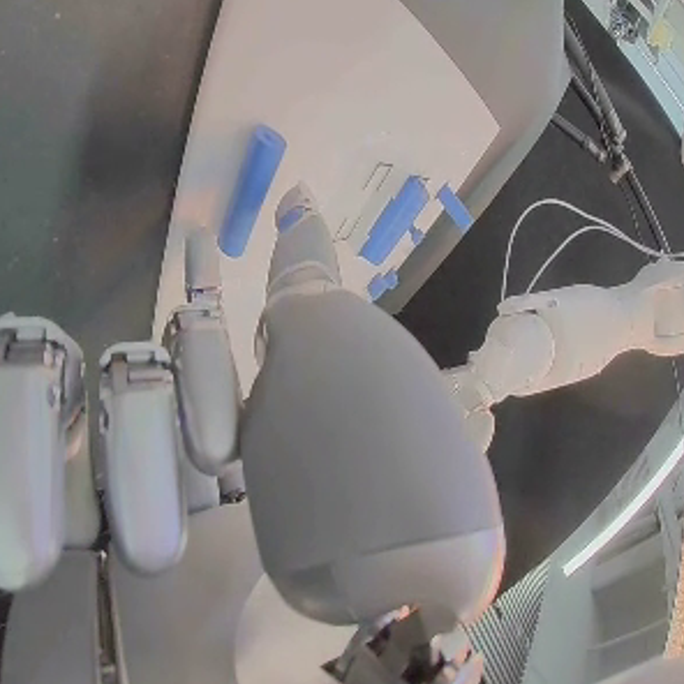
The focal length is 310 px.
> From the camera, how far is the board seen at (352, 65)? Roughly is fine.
Measured from the camera, the board seen at (352, 65) is 12 cm away.
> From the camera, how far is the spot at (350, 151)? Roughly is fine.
Measured from the camera, the spot at (350, 151) is 17 cm away.
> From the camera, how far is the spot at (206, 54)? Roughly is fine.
Measured from the camera, the spot at (206, 54) is 8 cm away.
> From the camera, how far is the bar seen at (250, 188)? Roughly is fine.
Measured from the camera, the bar seen at (250, 188) is 11 cm away.
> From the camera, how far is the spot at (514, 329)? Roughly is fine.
Measured from the camera, the spot at (514, 329) is 42 cm away.
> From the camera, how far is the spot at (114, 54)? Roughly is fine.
Measured from the camera, the spot at (114, 54) is 5 cm away.
